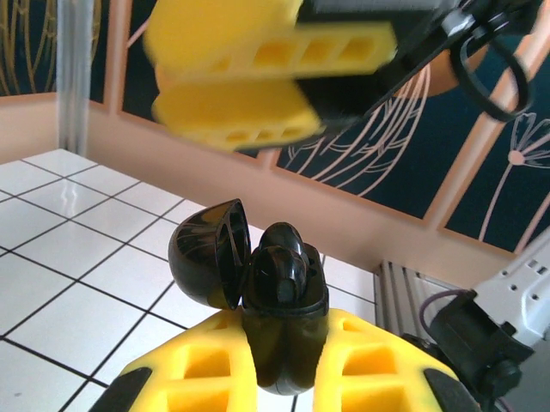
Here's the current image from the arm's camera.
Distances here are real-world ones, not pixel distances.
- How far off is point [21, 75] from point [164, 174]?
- 12.0 in
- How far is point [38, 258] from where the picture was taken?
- 17.2 in
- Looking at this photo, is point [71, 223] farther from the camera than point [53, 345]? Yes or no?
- yes
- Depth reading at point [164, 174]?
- 29.5 in
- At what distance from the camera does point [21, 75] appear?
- 23.7 in
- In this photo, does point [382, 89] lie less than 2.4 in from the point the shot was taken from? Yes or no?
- no
